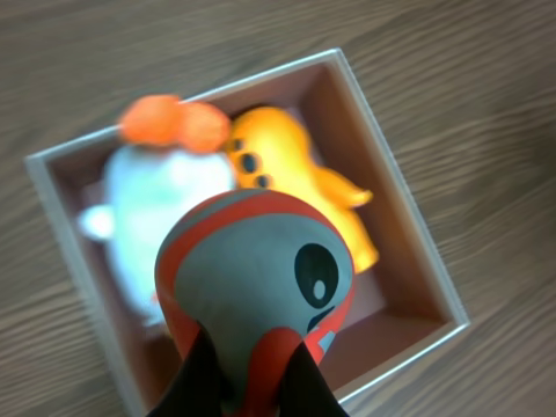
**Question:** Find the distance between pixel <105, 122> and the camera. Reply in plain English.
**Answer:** It's roughly 28.6 cm from the lens.

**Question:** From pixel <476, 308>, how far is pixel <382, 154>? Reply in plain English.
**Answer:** 19.3 cm or so.

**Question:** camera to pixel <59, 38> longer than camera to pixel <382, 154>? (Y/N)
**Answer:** Y.

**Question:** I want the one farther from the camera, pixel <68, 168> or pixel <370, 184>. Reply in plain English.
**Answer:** The farther one is pixel <370, 184>.

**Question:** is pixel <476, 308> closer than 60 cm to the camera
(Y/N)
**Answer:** Y.

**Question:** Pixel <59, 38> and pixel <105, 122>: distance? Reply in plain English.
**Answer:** I get 7.7 cm.

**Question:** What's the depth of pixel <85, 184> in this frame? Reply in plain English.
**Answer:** Looks like 26.9 cm.

